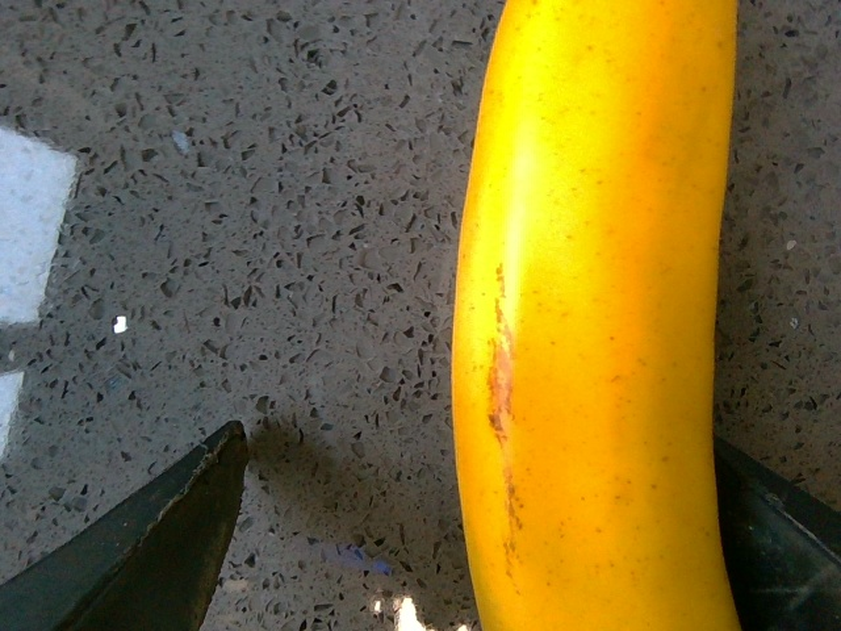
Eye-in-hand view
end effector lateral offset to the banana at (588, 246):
1.5cm to the right
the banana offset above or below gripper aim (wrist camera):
4.3cm up
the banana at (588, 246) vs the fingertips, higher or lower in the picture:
higher
